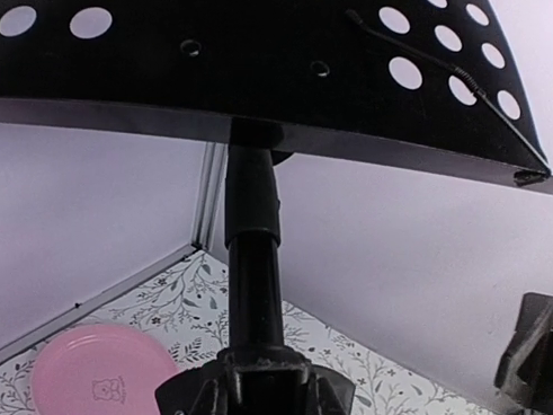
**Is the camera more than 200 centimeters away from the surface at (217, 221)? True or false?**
false

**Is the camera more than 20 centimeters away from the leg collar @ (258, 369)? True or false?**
false

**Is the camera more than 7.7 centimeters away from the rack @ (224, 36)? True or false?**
true

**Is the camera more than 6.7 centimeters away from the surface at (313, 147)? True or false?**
true

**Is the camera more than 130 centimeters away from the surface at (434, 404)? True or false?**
false

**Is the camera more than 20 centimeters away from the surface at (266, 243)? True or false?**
false

